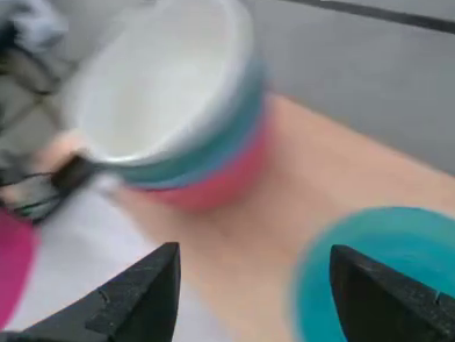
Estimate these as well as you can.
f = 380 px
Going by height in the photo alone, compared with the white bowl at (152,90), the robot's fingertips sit lower.
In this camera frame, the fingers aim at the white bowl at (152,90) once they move up.
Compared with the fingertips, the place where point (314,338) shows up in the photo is lower.
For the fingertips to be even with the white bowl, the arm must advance 9 inches.
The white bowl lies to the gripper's left.
